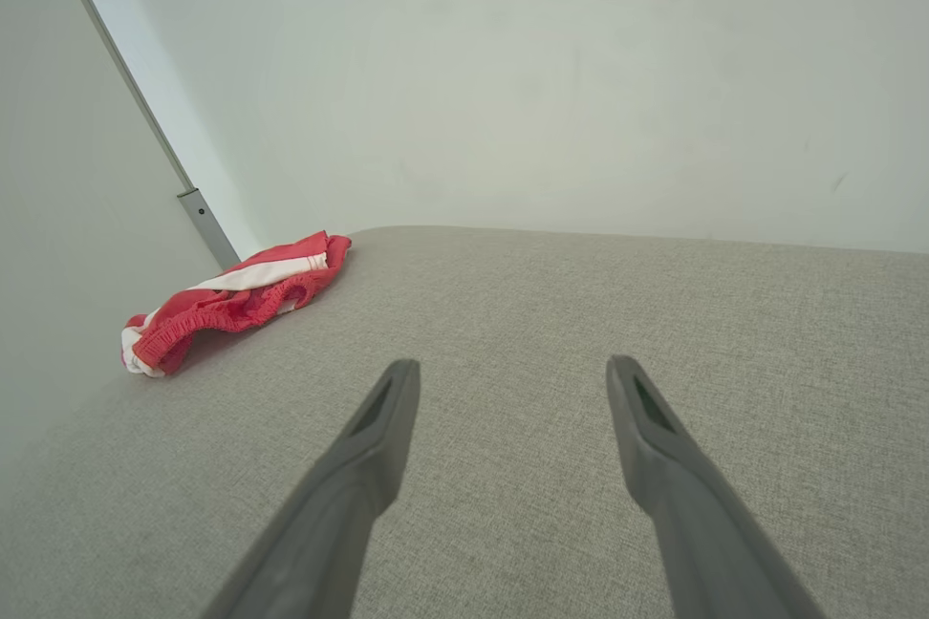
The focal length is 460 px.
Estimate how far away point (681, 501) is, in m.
0.07
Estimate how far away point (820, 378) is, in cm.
22.2
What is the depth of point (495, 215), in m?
0.68
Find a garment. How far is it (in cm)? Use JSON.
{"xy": [233, 298], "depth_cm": 39.9}
